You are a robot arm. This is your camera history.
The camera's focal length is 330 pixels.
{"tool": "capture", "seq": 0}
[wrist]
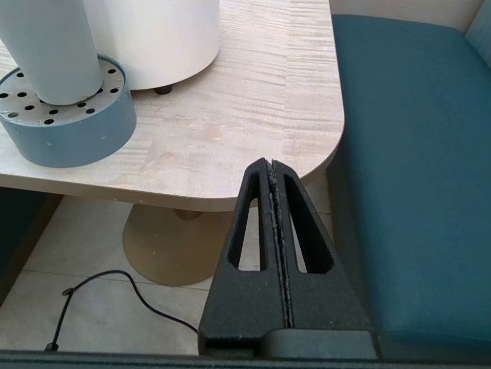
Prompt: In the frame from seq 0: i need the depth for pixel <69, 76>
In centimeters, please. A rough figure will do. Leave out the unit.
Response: 27

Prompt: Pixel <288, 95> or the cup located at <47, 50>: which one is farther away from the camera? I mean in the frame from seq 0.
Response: pixel <288, 95>

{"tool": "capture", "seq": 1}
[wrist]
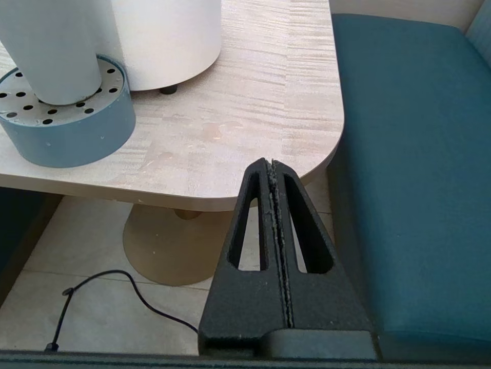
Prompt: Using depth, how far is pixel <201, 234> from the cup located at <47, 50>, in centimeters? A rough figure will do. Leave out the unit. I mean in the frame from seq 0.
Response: 88

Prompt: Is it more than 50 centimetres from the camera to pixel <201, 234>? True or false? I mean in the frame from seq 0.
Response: true

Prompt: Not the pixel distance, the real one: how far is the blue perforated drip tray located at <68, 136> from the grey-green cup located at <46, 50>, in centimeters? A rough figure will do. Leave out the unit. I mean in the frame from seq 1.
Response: 7

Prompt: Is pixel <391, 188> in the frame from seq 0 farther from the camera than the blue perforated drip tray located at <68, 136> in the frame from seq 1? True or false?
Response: true

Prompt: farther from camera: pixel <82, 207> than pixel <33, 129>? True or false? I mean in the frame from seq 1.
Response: true

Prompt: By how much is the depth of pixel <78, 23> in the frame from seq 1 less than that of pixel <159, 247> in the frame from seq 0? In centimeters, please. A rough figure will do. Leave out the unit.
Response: 79

